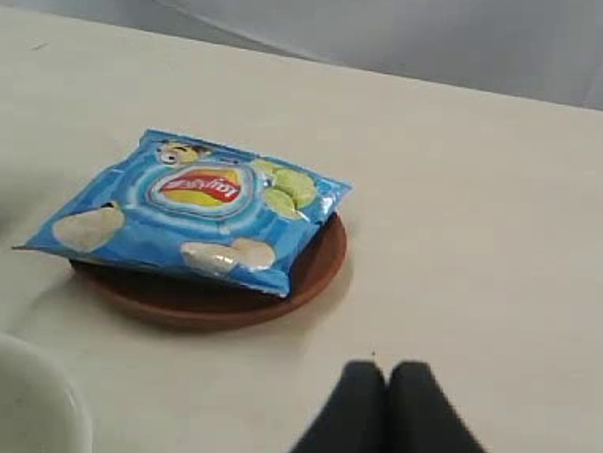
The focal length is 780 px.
**Distance between pixel (109, 227) and the plate seen at (214, 300) please
In millimeters, please.**
Around 62 millimeters.

**I need to know: is the plate seen at (214, 300) over 600 millimeters from the camera?**
no

**What's the z-distance of pixel (481, 13) from the camera? In millimeters, please.**
I'd estimate 866 millimeters.

**Say whether pixel (546, 144) sits closer to the lens than pixel (247, 415) does.**
no

**What depth would a depth sensor at the camera report for pixel (239, 95)? In millimeters, please.**
Close to 626 millimeters.

**what is distance of pixel (382, 144) to the camera
In millimeters, please.**
Approximately 578 millimeters.

**In this image, which is closer: pixel (109, 227) or pixel (385, 414)?**
Pixel (385, 414) is closest.

**Pixel (481, 13) is how far from pixel (385, 414)? In millimeters, please.**
About 835 millimeters.

